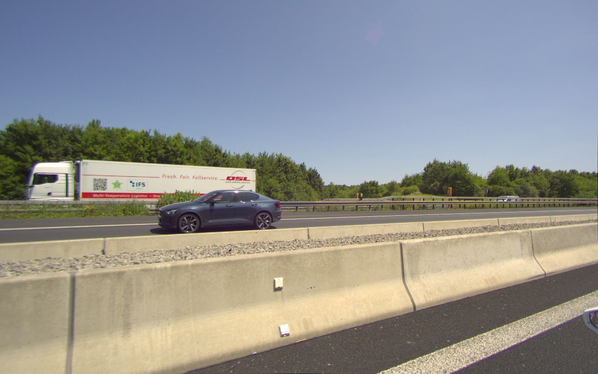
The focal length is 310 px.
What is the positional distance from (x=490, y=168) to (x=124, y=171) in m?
81.9

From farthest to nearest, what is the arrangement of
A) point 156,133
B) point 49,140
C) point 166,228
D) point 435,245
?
point 156,133 > point 49,140 > point 166,228 > point 435,245

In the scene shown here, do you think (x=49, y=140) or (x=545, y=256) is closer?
(x=545, y=256)

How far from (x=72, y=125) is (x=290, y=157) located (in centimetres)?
4293

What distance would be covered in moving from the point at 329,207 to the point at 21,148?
39260 millimetres

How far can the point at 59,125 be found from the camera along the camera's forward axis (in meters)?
43.1

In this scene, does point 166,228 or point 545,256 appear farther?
point 166,228

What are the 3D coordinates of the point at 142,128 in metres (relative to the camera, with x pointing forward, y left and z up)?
(50.51, 26.10, 9.58)

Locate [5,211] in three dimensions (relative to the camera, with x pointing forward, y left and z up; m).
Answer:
(14.57, 14.07, -0.99)

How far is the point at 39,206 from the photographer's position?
1539 centimetres

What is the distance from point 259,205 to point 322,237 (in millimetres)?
5891

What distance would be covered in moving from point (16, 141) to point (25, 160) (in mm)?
5233

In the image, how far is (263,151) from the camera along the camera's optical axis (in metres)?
69.4

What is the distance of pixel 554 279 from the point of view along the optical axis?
17.2ft

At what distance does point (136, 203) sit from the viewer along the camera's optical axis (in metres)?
17.6

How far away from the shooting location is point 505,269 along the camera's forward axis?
17.0ft

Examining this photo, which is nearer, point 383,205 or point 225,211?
point 225,211

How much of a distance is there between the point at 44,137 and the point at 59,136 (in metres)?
2.54

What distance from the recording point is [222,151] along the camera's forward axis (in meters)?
58.1

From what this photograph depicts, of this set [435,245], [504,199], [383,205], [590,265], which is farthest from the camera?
[504,199]

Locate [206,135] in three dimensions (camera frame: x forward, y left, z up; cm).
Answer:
(5843, 1817, 982)

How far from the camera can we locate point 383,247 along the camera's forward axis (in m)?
3.93

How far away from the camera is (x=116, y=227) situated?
36.4 ft
